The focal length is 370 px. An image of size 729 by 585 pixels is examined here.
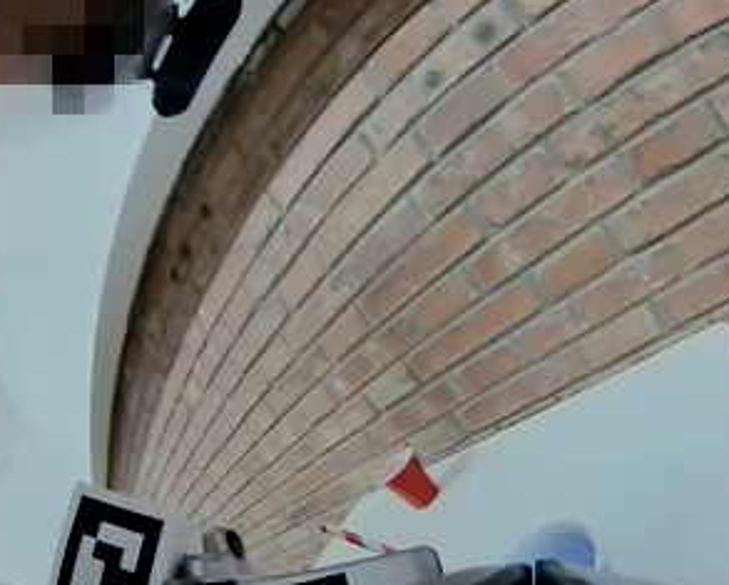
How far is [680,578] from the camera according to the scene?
13.3 centimetres

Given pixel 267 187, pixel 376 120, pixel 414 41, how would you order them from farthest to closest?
pixel 267 187
pixel 376 120
pixel 414 41

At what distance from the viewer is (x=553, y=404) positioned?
50.0 centimetres

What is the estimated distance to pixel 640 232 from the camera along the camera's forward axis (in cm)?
37.6

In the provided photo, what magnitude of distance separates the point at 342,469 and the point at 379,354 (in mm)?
340

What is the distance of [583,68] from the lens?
374 millimetres

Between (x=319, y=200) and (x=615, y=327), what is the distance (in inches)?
18.97

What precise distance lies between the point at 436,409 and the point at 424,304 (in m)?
0.190

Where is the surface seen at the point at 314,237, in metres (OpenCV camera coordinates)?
(-0.081, -0.088, 0.654)

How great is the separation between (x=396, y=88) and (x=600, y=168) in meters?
0.288

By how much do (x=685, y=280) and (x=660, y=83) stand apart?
0.804 feet

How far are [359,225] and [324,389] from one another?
33.3cm

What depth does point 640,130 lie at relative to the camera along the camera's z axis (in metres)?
0.352

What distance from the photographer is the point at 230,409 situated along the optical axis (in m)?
0.969

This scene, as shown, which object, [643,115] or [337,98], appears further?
[337,98]

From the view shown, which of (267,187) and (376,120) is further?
(267,187)

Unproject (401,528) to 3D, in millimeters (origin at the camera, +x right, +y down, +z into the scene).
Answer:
(34, 368, 534)

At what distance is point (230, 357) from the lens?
0.889m

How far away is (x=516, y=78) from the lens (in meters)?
0.421

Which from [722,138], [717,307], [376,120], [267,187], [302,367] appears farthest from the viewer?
[302,367]

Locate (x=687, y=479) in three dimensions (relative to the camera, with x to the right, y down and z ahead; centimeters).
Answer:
(24.6, 14.5, 19.4)

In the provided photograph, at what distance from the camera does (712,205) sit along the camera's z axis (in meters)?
0.317

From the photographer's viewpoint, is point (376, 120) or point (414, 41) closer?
point (414, 41)
